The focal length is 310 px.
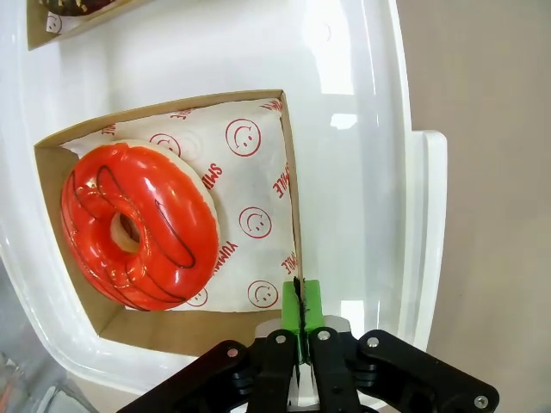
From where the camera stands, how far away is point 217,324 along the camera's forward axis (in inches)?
6.97

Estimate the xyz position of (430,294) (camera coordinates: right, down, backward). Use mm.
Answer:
(79, 43, -141)

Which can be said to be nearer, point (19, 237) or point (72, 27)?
point (72, 27)

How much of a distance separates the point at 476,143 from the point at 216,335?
182 mm

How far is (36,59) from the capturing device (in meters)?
0.146

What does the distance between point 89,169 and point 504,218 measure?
0.746 feet

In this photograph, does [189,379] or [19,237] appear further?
[19,237]

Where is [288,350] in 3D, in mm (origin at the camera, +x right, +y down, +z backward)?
(5, 48, -99)

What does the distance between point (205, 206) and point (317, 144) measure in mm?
60

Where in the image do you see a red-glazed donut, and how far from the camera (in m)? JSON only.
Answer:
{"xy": [139, 227], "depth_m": 0.135}

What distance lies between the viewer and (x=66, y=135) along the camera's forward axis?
13.8 cm

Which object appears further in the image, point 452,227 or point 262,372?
point 452,227

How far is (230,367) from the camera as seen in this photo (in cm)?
9.3

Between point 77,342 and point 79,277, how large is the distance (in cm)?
11.6

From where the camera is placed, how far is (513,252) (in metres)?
0.156

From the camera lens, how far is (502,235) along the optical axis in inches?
6.06

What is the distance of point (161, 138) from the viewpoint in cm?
15.1

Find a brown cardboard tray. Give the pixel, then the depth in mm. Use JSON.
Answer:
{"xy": [292, 198], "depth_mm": 144}

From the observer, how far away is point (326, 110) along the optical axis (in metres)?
0.139
